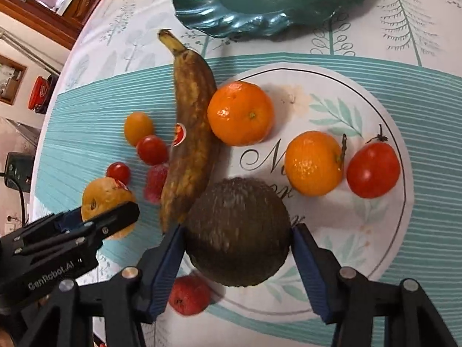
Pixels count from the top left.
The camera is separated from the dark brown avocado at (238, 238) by 10 cm.
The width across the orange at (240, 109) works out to 4 cm.
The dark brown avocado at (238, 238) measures 5 cm across.
